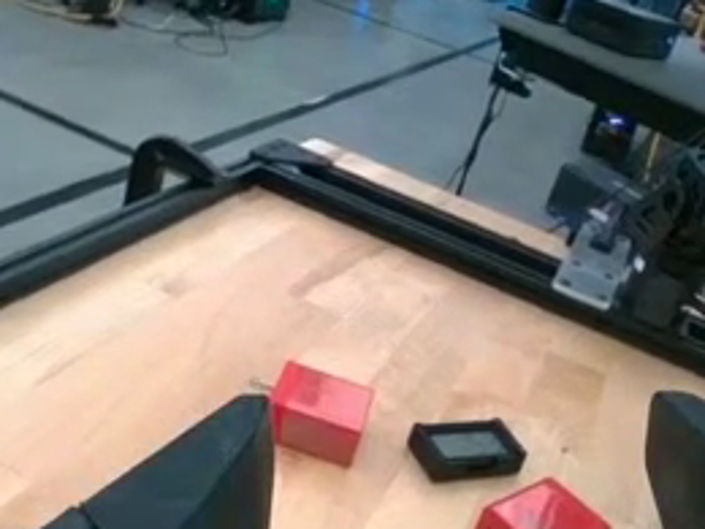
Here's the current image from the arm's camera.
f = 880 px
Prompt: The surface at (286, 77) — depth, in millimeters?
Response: 4152

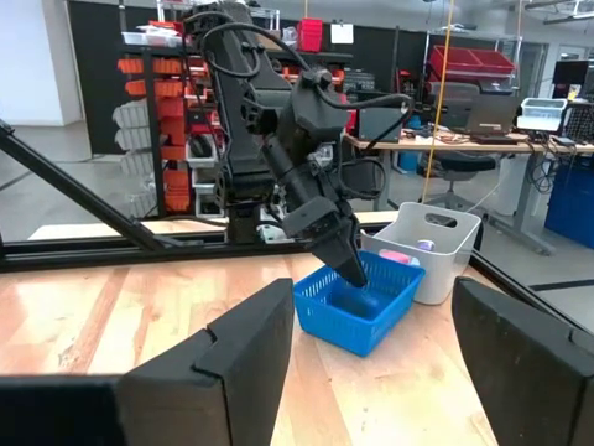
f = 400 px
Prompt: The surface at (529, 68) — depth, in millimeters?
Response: 5042

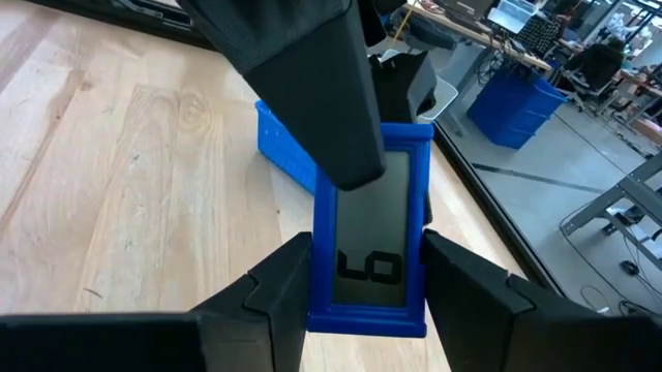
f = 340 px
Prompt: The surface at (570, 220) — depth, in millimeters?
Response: 2423

